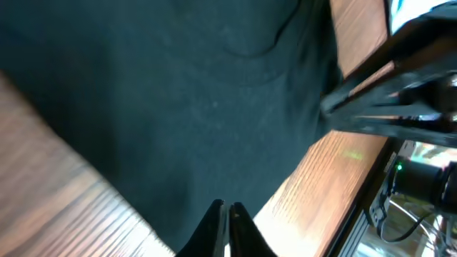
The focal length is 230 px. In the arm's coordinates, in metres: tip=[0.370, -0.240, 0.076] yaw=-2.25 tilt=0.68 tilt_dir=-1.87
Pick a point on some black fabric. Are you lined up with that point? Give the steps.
Black fabric: at (175, 85)
Spot straight below the gripper: (153, 154)
Gap right in the picture ≈ 0.019 m
Gap up in the picture ≈ 0.048 m
Picture right, in the arm's axes = (cos(yaw), sin(yaw)) = (cos(-2.25), sin(-2.25)) = (-0.628, -0.778)
Picture up, in the arm's axes = (-sin(yaw), cos(yaw)) = (0.778, -0.628)
Move = gap right × picture right + gap up × picture up = 0.019 × (-0.628, -0.778) + 0.048 × (0.778, -0.628) = (0.025, -0.045) m
New position = tip + move = (0.370, -0.240) + (0.025, -0.045) = (0.395, -0.285) m
Length of the move = √(0.025² + (-0.045)²) = 0.051 m
Lined up (within 0.02 m)? 0.051 ≥ 0.02, so no
